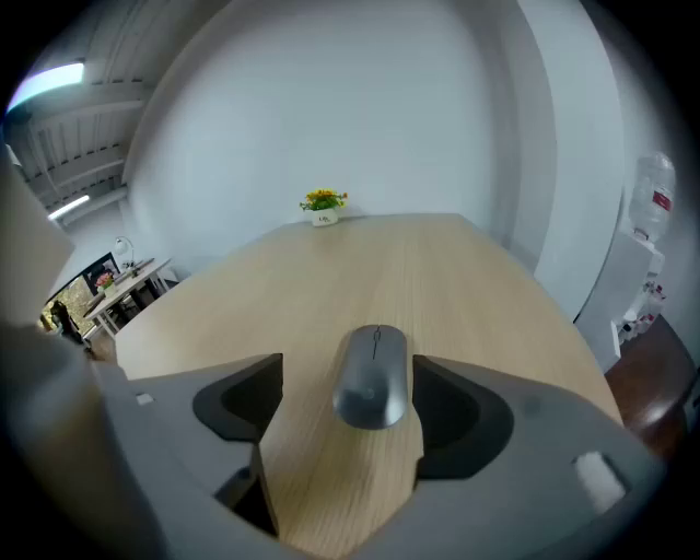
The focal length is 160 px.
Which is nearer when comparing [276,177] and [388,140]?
[388,140]

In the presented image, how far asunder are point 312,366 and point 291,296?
0.499ft

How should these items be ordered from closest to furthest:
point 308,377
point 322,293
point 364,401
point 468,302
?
point 364,401 → point 308,377 → point 468,302 → point 322,293

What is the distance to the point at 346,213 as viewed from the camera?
0.831 meters

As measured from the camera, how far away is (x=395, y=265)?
1.093 ft

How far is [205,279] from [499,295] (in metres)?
0.737

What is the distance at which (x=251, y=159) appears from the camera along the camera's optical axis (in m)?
0.766

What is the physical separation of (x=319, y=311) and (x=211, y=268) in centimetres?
54.7

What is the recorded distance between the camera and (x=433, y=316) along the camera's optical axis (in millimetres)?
201

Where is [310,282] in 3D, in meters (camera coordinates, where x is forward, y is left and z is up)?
(0.321, 0.080, -0.010)

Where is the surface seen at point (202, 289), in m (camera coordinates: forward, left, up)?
(0.374, 0.417, -0.033)

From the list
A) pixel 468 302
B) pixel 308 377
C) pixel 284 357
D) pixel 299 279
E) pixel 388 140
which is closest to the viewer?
pixel 308 377

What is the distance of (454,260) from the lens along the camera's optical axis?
0.317 metres

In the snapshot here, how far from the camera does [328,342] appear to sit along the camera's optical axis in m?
0.192

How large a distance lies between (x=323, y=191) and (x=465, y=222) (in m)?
0.607

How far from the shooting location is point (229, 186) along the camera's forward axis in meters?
0.886

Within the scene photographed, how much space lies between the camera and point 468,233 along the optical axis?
0.448 m

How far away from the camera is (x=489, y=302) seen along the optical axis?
0.657 feet

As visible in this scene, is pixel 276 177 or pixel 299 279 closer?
pixel 299 279

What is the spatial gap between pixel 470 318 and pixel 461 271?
0.126 metres

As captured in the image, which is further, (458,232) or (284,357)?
(458,232)

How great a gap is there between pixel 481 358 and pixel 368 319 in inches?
5.62

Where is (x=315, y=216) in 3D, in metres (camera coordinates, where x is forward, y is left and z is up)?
(0.729, 0.163, 0.285)
